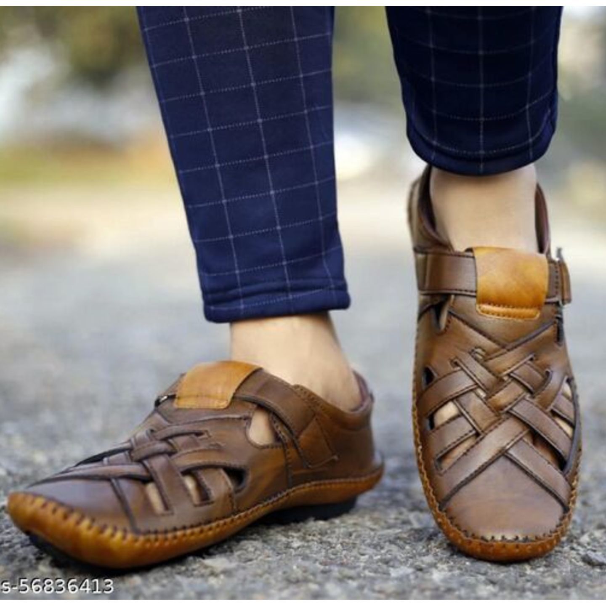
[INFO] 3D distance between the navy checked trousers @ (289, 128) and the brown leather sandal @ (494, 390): 23.6 centimetres.
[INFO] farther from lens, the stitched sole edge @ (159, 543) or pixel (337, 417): Pixel (337, 417).
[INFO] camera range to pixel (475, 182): 103.8 centimetres.
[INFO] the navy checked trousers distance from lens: 104.2 centimetres.
